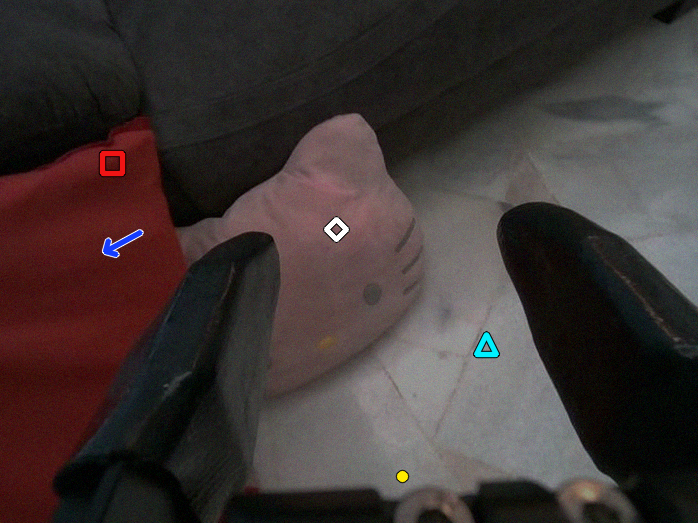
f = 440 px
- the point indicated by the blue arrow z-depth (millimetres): 358
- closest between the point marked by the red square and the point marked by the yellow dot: point marked by the red square
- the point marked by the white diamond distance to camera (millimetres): 595
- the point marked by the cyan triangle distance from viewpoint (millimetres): 708
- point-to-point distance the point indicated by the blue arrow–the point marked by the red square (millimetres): 79
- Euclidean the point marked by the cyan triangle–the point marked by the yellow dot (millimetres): 239
